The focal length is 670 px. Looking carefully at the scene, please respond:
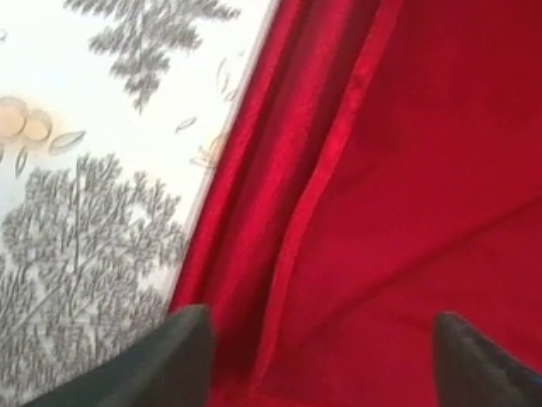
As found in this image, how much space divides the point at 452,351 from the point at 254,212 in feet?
0.29

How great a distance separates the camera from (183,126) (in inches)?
7.76

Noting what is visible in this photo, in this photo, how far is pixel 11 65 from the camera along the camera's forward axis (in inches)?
7.08

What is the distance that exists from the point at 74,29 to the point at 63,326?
0.08 metres

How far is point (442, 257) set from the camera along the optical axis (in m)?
0.23

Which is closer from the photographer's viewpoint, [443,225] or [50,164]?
[50,164]

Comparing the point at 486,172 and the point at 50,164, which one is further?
the point at 486,172

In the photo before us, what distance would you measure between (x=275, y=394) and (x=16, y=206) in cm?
9.6

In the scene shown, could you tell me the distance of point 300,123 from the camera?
19.8 cm

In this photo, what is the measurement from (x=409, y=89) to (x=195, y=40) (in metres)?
0.07

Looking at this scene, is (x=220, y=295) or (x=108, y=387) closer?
(x=108, y=387)

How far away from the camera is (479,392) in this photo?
9.9 centimetres

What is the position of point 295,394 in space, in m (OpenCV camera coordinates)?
(0.008, 0.062, 0.214)

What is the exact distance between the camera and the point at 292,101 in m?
0.20

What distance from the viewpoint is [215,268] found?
7.88 inches

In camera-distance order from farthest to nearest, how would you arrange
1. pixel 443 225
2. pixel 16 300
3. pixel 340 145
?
pixel 443 225
pixel 340 145
pixel 16 300

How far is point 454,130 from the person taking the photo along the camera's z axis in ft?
0.75

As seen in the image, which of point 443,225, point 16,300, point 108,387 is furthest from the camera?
point 443,225

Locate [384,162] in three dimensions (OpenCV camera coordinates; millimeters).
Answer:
(37, -13, 218)

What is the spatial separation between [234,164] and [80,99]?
0.149ft

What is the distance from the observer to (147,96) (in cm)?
19.3

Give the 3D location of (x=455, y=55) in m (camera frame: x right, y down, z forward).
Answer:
(0.064, -0.051, 0.227)

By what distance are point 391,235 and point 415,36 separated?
2.61 inches
